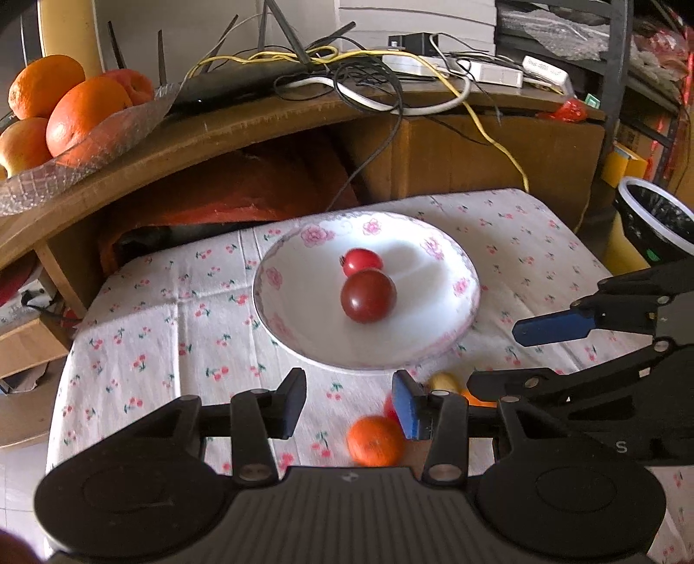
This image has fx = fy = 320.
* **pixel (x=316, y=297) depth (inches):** 10.8
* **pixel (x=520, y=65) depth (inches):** 18.3
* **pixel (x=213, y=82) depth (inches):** 12.1
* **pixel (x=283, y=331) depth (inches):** 8.9
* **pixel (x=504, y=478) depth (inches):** 2.1
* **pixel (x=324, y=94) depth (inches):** 10.7
